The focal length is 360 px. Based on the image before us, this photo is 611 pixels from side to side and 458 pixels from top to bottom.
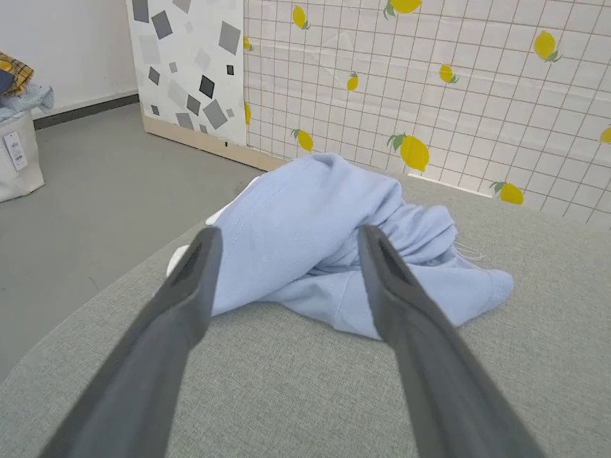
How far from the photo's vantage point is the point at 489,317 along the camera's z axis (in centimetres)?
29.1

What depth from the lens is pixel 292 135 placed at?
1160mm

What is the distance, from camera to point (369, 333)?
0.853 ft

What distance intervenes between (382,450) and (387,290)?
0.166 m

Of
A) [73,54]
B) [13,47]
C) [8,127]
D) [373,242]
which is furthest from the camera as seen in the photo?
[73,54]

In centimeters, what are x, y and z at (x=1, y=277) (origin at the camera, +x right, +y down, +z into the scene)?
(-73.6, 12.0, 79.7)

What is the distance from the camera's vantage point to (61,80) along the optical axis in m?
1.495

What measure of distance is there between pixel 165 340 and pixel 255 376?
179 millimetres

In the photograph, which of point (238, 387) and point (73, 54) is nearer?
point (238, 387)

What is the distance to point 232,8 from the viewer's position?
1027 mm

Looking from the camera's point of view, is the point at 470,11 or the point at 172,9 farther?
the point at 172,9

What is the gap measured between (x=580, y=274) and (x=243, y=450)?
0.334 m

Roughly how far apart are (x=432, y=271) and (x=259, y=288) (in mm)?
133

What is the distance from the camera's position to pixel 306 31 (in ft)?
3.184

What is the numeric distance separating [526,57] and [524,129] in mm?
162

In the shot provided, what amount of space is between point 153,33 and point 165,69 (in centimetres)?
12.8

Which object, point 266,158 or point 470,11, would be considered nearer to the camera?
point 470,11

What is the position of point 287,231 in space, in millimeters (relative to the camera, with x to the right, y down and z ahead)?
(-14, 2, 273)

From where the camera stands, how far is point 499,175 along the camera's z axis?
0.931 metres

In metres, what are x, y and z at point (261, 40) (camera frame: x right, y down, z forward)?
(-0.134, -0.573, 1.043)

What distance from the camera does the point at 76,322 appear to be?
29.0 cm

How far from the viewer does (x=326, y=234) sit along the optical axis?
0.894ft

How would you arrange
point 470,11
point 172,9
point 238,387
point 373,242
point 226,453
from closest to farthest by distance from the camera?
1. point 373,242
2. point 226,453
3. point 238,387
4. point 470,11
5. point 172,9
